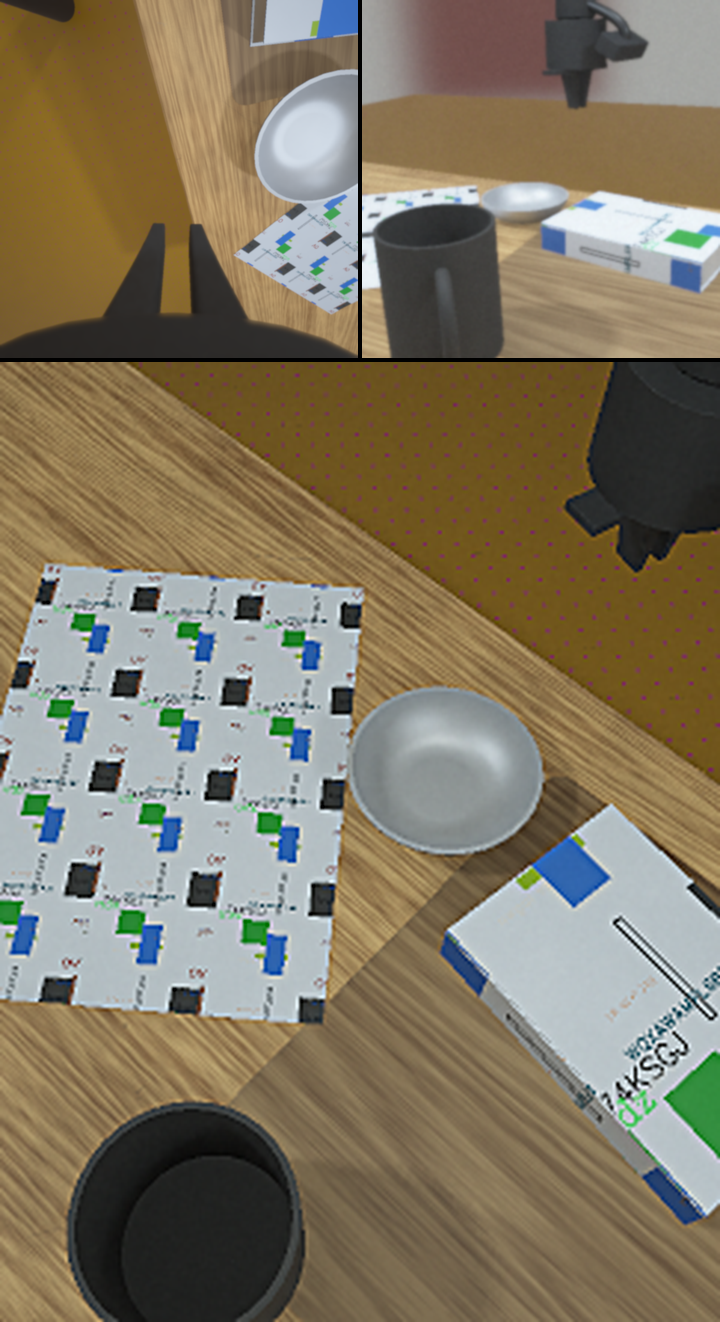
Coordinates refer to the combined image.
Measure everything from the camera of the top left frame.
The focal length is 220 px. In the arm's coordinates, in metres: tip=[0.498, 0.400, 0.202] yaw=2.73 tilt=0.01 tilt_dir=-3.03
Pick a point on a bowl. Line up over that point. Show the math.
Bowl: pixel (312, 141)
Spot straight below the gripper: (178, 143)
Error right in the image ≈ 0.122 m
Error up in the image ≈ 0.006 m
Image right, in the arm's axes = (cos(yaw), sin(yaw)) = (cos(2.73), sin(2.73)) = (-0.916, 0.400)
Image up, in the arm's axes = (-sin(yaw), cos(yaw)) = (-0.400, -0.916)
Move = error right * image right + error up * image up = 0.122 * (-0.916, 0.400) + 0.006 * (-0.400, -0.916) = (-0.114, 0.043) m
New position = tip + move = (0.498, 0.400) + (-0.114, 0.043) = (0.384, 0.443) m
Length of the move = sqrt((-0.114)^2 + 0.043^2) = 0.122 m
Lined up before moving (within 0.02 m)? 0.122 >= 0.02, so no
